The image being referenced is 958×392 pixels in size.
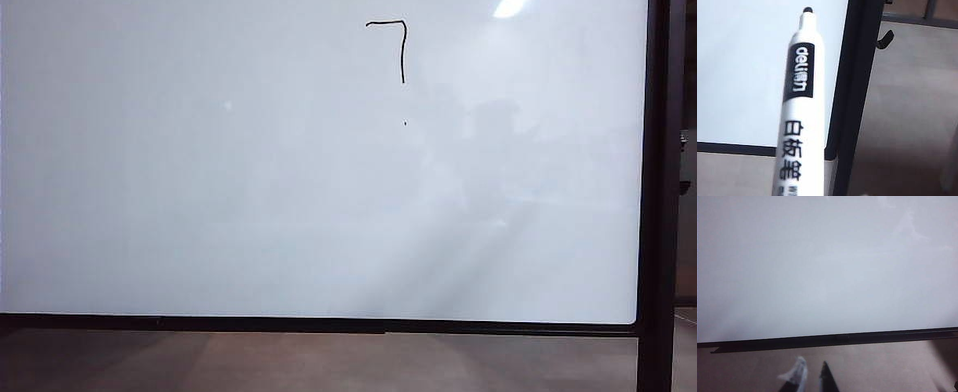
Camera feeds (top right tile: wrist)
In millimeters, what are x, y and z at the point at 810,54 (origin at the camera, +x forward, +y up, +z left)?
(121, 15, 6)

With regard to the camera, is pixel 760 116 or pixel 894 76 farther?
pixel 894 76

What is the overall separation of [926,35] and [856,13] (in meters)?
2.867

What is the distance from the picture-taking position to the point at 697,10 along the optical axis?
0.383 meters

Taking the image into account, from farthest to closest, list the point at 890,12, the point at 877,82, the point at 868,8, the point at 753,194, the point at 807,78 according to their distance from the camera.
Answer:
the point at 890,12, the point at 877,82, the point at 753,194, the point at 868,8, the point at 807,78

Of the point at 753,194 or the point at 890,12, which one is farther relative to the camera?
the point at 890,12

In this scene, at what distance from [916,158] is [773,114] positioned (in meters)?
1.266

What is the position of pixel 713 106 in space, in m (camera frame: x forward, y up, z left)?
(0.447, -0.011, 0.142)

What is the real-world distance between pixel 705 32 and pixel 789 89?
1.039ft

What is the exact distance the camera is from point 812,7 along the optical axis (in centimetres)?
38.6

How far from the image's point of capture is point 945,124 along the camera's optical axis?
1.871 metres

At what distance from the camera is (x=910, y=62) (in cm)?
252.6

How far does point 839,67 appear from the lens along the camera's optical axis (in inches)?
16.69

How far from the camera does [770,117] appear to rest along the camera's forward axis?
1.503ft

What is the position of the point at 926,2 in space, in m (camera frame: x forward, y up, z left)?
(3.123, 0.843, -0.881)

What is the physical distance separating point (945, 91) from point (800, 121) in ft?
7.332

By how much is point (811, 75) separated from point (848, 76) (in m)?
0.313

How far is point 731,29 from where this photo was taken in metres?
0.395

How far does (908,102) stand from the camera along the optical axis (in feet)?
6.672

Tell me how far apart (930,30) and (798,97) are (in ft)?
10.848

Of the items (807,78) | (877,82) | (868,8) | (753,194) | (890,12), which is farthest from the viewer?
(890,12)

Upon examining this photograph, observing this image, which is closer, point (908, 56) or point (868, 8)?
point (868, 8)

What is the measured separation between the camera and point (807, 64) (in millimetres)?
118
